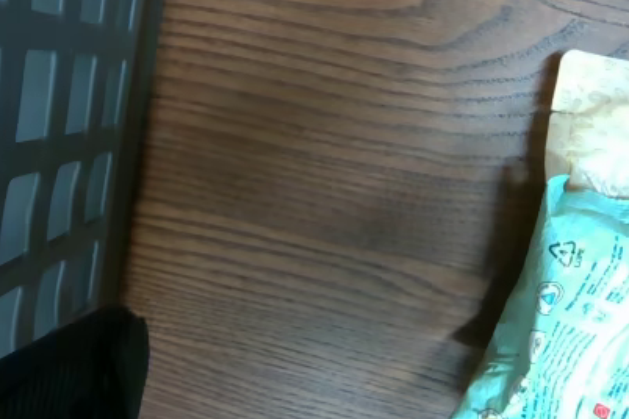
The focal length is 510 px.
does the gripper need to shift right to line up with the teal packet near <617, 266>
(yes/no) Yes.
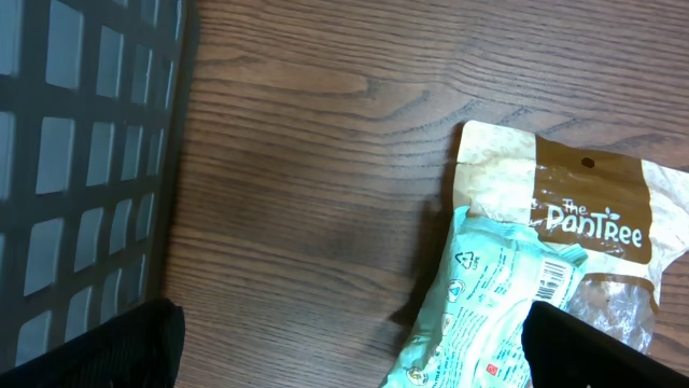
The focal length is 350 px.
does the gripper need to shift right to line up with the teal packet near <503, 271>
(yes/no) Yes.
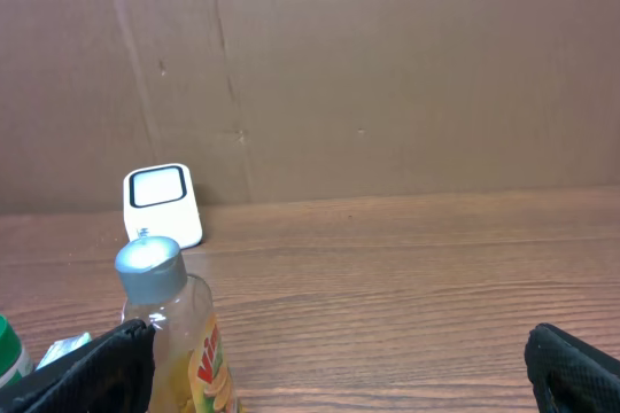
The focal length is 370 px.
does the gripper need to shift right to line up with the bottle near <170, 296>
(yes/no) No.
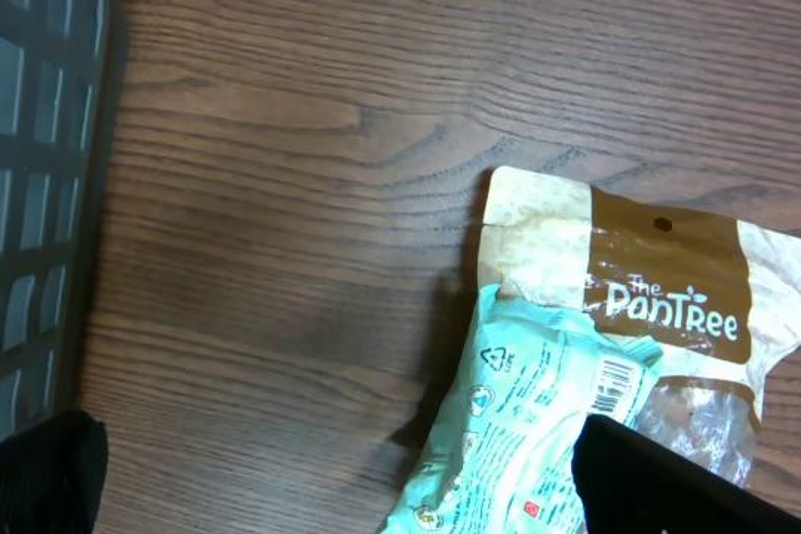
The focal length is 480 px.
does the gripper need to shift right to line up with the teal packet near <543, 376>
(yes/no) Yes.
